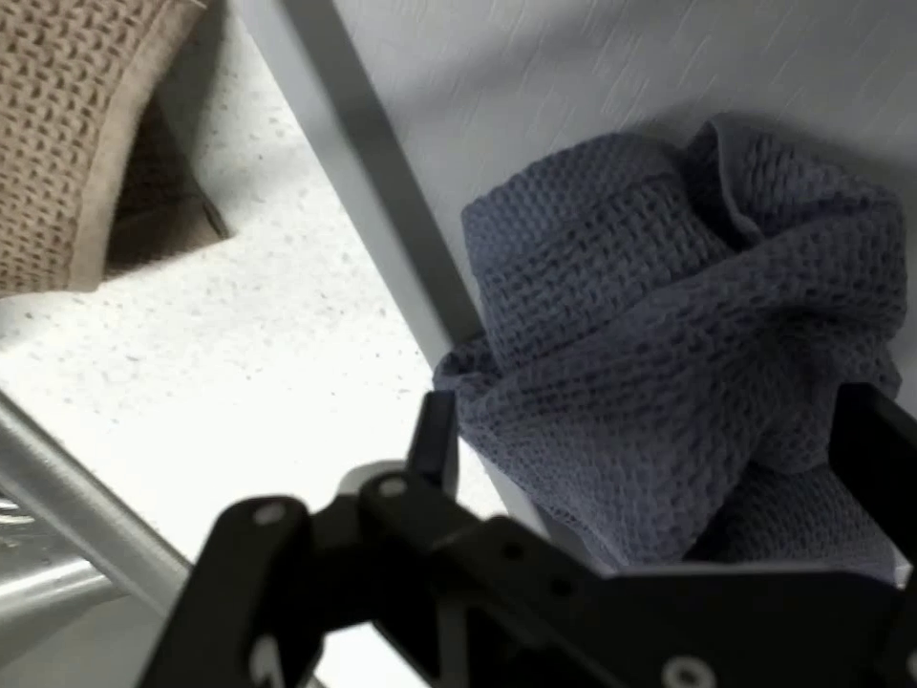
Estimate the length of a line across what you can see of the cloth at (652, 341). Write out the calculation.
True size ≈ 10.8 cm
Endpoints: (485, 332), (891, 354)
Apparent size = √((891 − 485)² + (354 − 332)²) = 407 px
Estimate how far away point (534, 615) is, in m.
0.081
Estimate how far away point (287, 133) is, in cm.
21.2
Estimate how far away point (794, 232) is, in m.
0.172
